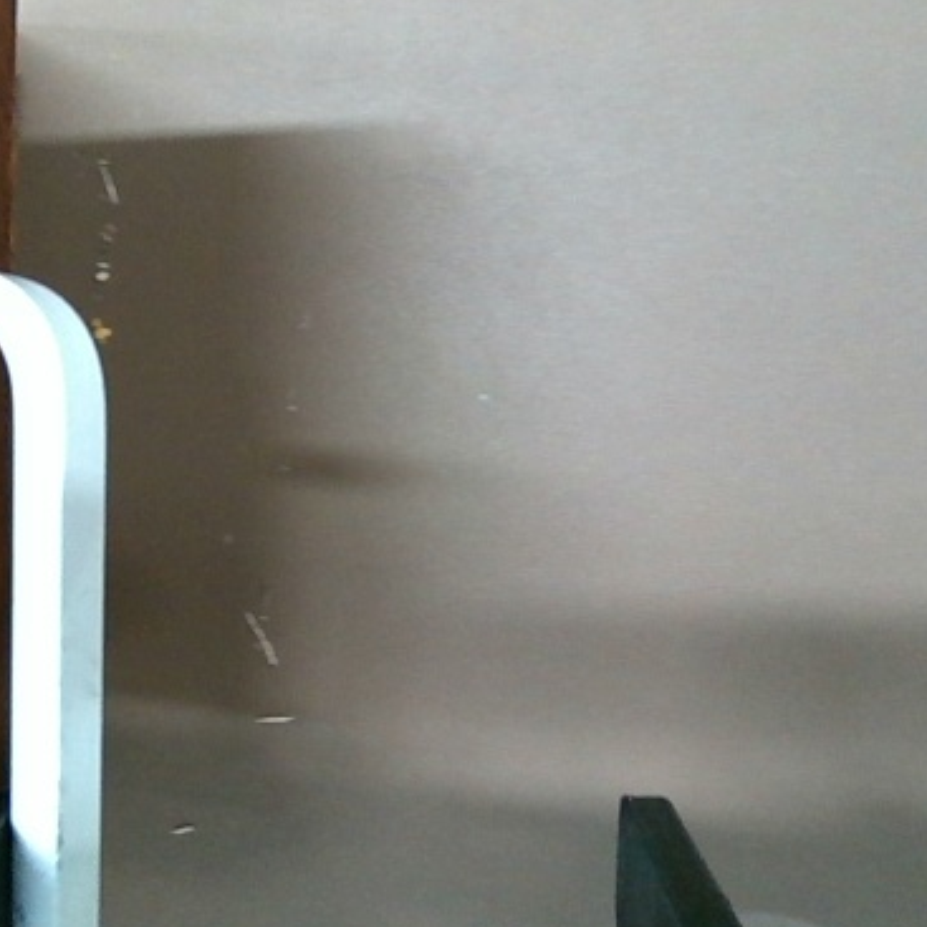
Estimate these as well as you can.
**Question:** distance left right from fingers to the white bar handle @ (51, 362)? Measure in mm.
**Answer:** left 34

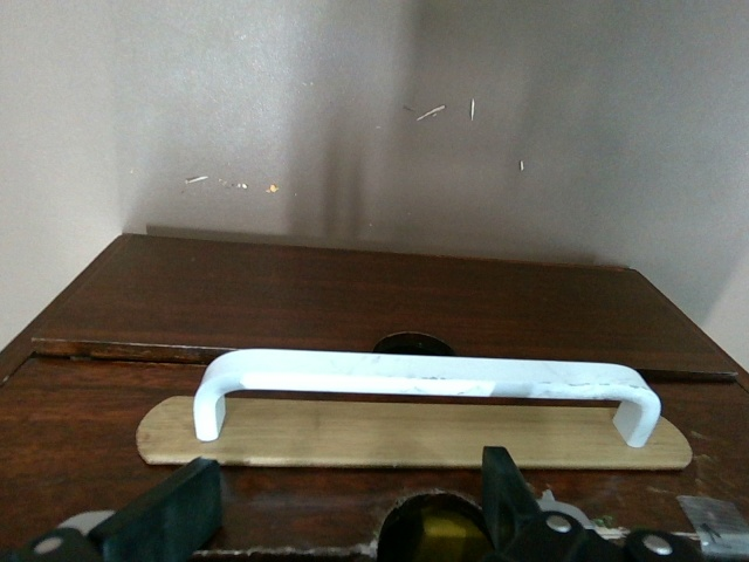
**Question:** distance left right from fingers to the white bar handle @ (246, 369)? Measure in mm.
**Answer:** left 31

